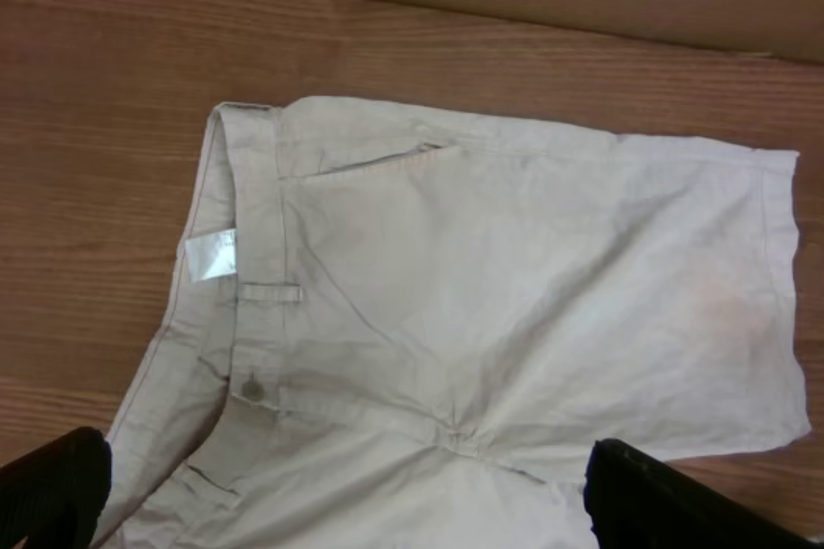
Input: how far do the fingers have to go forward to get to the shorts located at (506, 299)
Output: 31.7 cm
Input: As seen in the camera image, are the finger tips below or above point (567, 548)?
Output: Above
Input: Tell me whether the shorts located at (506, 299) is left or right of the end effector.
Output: Right
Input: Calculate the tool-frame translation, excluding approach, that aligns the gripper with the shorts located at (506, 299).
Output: Right by 13.5 cm, down by 13.7 cm
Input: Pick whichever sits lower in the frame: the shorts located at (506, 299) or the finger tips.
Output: The finger tips
